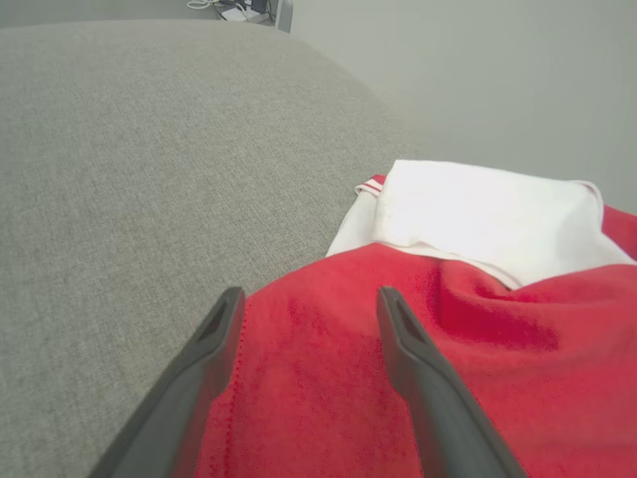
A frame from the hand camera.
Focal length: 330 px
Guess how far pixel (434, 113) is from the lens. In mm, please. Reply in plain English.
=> Roughly 627 millimetres.
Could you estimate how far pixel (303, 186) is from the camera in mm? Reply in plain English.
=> About 203 millimetres from the camera.
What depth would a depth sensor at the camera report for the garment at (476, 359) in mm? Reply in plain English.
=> Around 108 millimetres.
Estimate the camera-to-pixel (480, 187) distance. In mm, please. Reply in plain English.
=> Roughly 164 millimetres from the viewpoint.
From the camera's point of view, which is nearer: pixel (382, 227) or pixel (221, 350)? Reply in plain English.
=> Pretty sure it's pixel (221, 350).
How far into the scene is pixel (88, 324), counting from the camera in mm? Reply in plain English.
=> 122 millimetres, roughly.
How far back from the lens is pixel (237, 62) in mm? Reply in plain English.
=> About 324 millimetres.
